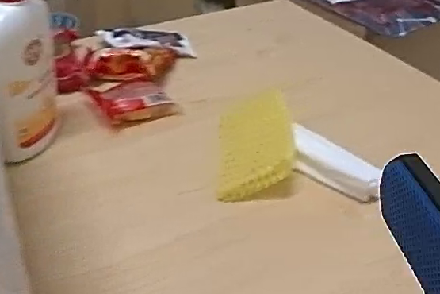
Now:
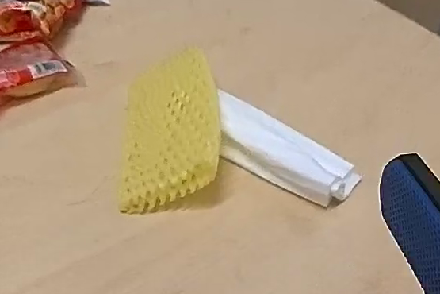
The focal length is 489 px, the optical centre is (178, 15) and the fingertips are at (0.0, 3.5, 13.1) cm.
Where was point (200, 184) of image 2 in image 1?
[278, 180]
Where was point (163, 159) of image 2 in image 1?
[253, 162]
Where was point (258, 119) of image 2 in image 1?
[320, 141]
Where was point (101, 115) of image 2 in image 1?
[199, 135]
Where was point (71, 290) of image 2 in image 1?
[183, 251]
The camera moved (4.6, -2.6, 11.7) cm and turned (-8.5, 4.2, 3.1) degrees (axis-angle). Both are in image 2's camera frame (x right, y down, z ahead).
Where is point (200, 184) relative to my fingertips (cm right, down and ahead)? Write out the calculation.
Match in image 1: (278, 180)
Lens distortion: large, but it has little effect on this depth
With the camera's turn undone = (278, 180) rotated by (8.5, -4.2, -3.1) degrees = (245, 97)
Shift in y = 97 − 184 = -87 px
Pixels from centre = 97 − 15 = 82 px
Depth = (focal length × move down − pixels from centre × move ahead) ÷ shift = (489 × (-2.6) − 82 × 11.7) ÷ (-87) = (-1271.4 − 959.4) ÷ (-87) = -2230.8 ÷ (-87) = 25.6 cm
Right of the camera ≈ 1.2 cm
Down from the camera ≈ 9.2 cm
Offset = (right, down, depth) − fingertips = (1.2, 9.2, 25.6) − (0.0, 3.5, 13.1) = (1.2, 5.7, 12.5) cm
Would closing now pinch that exact spot? no
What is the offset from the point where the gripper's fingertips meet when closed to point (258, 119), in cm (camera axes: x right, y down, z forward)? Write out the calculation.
Match in image 1: (320, 141)
Lens distortion: too large to triangulate
Depth by eye ≈ 31.4 cm
Right of the camera ≈ 5.3 cm
Down from the camera ≈ 6.8 cm
Offset = (right, down, depth) − fingertips = (5.3, 6.8, 31.4) − (0.0, 3.5, 13.1) = (5.3, 3.3, 18.3) cm
Would closing now pinch that exact spot? no
